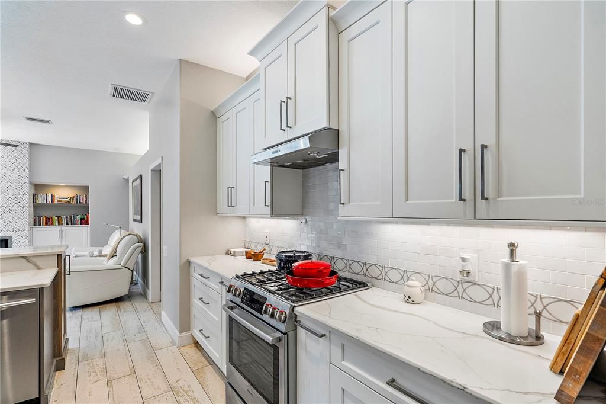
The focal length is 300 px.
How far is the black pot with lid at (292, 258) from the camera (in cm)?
213.9
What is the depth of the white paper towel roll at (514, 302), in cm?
113.3
